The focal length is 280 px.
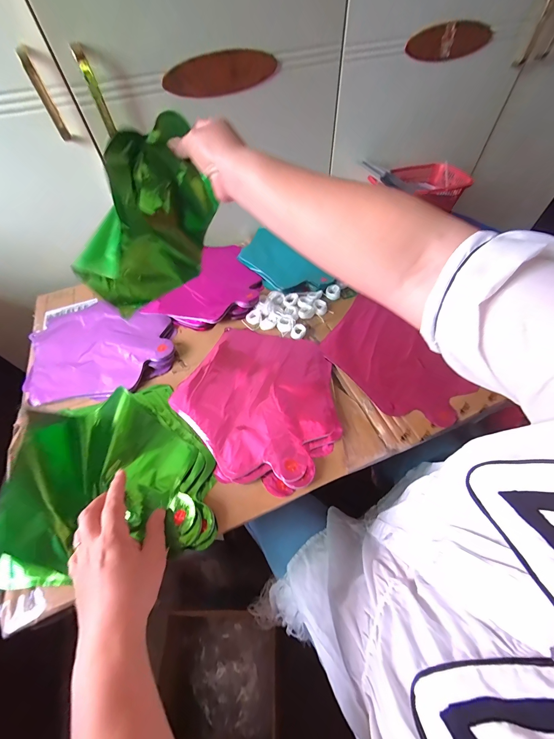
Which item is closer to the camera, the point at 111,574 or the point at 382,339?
the point at 111,574

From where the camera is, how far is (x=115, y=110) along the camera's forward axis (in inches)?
17.30

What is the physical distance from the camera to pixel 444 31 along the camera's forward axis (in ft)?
1.848

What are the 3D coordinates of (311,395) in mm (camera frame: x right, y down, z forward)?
(51, 39, 417)

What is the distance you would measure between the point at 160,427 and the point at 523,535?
0.394 meters

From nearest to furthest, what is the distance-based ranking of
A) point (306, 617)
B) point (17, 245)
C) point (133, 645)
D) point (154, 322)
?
point (133, 645) < point (306, 617) < point (154, 322) < point (17, 245)

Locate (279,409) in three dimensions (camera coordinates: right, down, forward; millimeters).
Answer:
(4, 57, 398)

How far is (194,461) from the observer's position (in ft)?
1.217

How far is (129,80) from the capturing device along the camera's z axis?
430mm

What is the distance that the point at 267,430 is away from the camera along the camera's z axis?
1.256 feet

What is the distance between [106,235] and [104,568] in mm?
334

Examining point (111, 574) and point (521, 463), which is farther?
point (111, 574)

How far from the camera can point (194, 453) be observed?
0.377m

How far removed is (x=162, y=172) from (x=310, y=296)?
0.298 metres

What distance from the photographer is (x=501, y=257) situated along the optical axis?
0.639 feet

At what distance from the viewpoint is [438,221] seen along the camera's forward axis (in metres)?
0.225

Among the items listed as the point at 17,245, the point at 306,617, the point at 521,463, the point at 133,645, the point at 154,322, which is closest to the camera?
the point at 521,463

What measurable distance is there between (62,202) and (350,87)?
0.818 m

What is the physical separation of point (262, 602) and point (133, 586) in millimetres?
531

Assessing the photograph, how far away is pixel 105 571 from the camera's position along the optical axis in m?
0.250

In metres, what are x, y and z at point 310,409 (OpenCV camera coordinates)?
(0.049, 0.057, 0.403)

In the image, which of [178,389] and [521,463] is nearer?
[521,463]

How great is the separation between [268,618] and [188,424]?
1.776 ft
